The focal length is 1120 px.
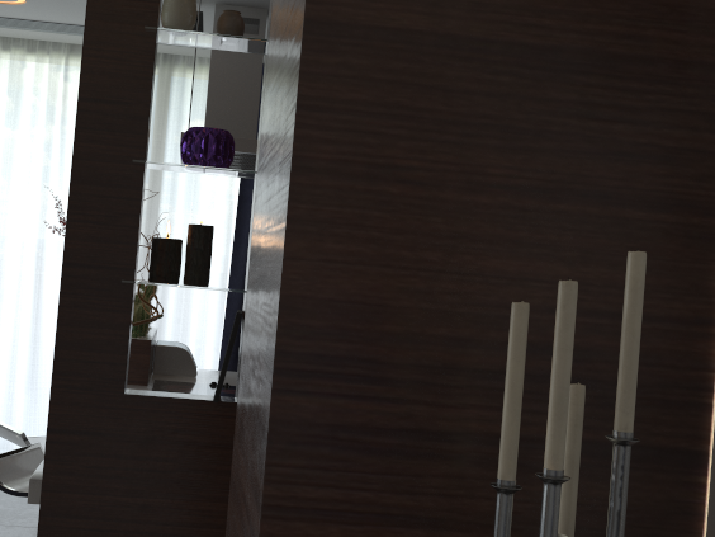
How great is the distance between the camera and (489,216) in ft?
3.57

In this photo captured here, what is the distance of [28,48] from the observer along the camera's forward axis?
6.56 metres

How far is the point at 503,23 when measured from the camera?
1090mm

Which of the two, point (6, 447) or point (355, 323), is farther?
point (6, 447)

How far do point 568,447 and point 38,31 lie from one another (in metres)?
5.79

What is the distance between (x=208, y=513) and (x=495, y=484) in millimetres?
1945

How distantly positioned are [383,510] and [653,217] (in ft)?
1.27

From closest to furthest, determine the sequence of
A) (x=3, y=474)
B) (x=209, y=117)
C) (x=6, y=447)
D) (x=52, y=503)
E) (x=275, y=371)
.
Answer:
(x=275, y=371) < (x=52, y=503) < (x=3, y=474) < (x=209, y=117) < (x=6, y=447)

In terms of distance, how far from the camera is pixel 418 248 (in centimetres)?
108

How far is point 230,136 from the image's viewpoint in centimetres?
273

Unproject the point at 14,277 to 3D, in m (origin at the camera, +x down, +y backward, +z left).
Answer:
(0.05, -6.55, 2.04)

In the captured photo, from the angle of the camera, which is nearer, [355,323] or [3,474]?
[355,323]

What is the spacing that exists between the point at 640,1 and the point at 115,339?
1.85m

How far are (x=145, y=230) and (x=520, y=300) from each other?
5.70 m

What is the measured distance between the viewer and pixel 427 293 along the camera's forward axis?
1079 mm

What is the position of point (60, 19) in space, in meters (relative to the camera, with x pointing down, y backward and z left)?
(-1.32, -5.85, 1.58)

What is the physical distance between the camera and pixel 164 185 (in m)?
6.69

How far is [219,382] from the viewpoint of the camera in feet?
8.84

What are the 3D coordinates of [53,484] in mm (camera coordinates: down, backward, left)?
(519, -2667, 731)

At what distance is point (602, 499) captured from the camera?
3.63 ft

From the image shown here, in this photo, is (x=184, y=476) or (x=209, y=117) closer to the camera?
(x=184, y=476)

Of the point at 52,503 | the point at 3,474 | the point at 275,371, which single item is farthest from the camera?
the point at 3,474

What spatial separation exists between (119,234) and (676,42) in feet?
5.94
